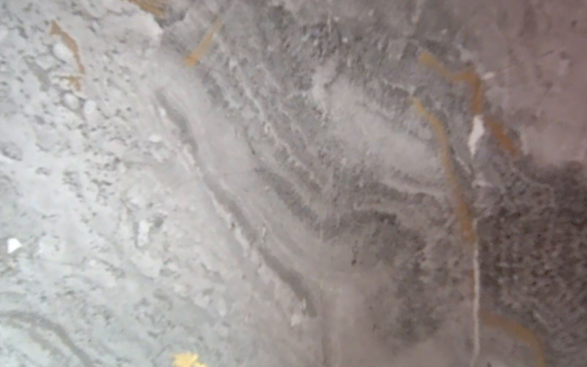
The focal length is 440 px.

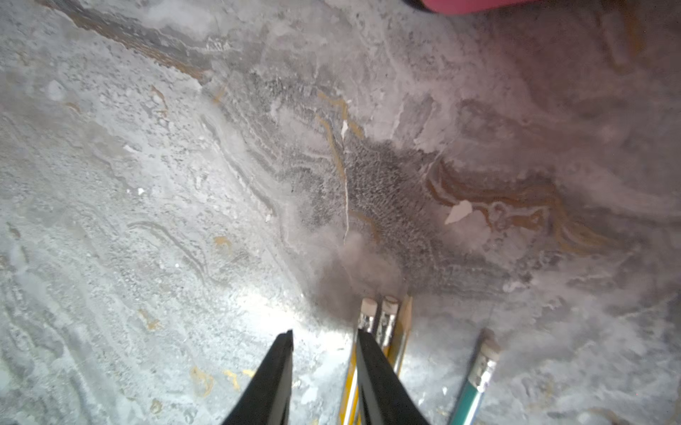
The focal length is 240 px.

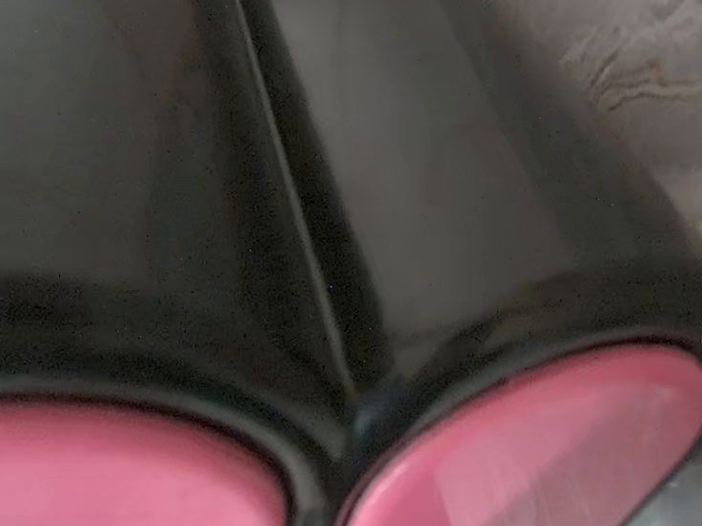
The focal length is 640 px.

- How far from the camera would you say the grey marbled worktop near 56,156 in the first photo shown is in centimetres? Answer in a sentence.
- The camera is separated from the grey marbled worktop near 56,156 in the first photo shown by 10.8 cm.
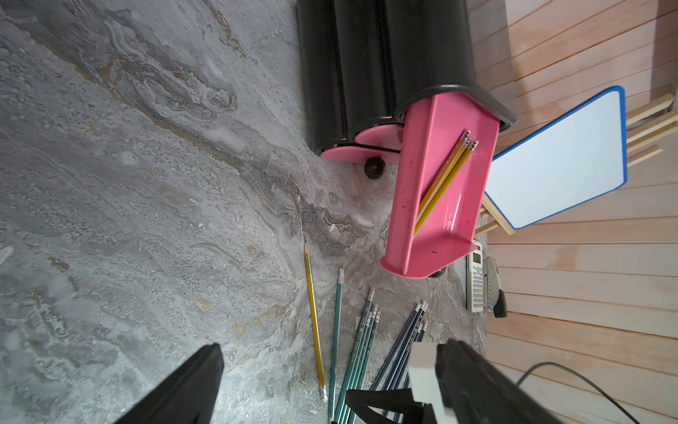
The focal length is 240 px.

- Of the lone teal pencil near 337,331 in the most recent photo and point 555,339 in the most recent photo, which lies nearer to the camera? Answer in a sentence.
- Of the lone teal pencil near 337,331 in the most recent photo and point 555,339 in the most recent photo, the lower depth value goes to the lone teal pencil near 337,331 in the most recent photo.
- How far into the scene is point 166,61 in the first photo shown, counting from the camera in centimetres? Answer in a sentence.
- The camera depth at point 166,61 in the first photo shown is 10.3 cm.
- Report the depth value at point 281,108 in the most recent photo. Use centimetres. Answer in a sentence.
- The distance from the camera to point 281,108 in the most recent photo is 27.9 cm.
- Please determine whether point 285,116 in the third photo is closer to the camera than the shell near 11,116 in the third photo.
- nope
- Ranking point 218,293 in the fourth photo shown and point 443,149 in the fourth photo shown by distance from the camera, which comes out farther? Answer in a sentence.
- Out of point 218,293 in the fourth photo shown and point 443,149 in the fourth photo shown, the one further from the camera is point 443,149 in the fourth photo shown.
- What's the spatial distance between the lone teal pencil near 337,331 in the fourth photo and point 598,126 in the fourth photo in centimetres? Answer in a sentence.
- The Euclidean distance from the lone teal pencil near 337,331 in the fourth photo to point 598,126 in the fourth photo measures 49.8 cm.
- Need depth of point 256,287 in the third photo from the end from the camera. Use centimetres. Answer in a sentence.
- The distance from the camera to point 256,287 in the third photo from the end is 12.2 cm.
